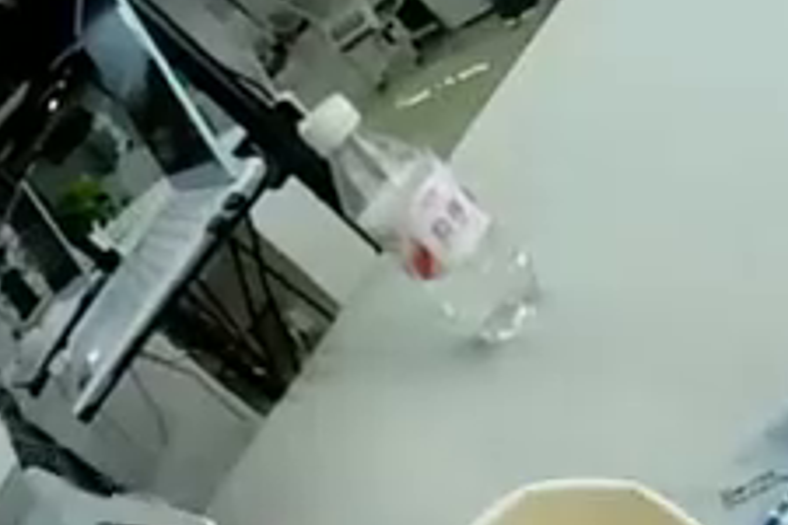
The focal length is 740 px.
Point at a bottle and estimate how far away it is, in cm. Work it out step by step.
Pixel: (401, 194)
Opposite edges: (322, 106), (520, 323)
Size in pixels = sqrt((520 - 322)^2 + (323 - 106)^2) = 294 px
Real size ≈ 17.1 cm
Distance = focal length * real size / size in pixels = 740 * 17.1 / 294 = 43.0 cm
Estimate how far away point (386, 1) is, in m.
4.498
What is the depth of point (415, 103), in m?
4.011
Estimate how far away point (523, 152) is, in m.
0.618
